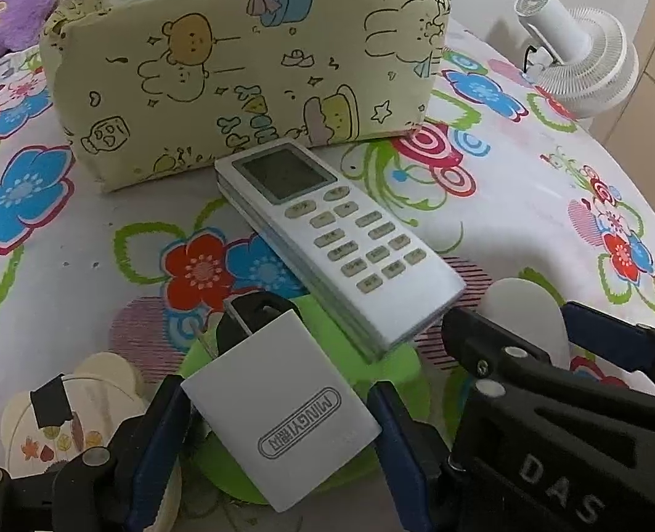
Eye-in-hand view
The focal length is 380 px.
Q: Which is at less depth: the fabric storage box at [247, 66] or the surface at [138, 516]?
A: Closer: the surface at [138, 516]
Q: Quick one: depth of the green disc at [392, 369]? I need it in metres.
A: Approximately 0.138 metres.
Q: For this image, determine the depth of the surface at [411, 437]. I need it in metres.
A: I'd estimate 0.085 metres.
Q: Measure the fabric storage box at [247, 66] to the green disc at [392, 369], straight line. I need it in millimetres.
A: Best guess: 139 millimetres.
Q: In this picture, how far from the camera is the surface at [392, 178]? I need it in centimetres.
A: 20.8 centimetres.
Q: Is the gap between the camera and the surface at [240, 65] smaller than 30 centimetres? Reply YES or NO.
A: YES.
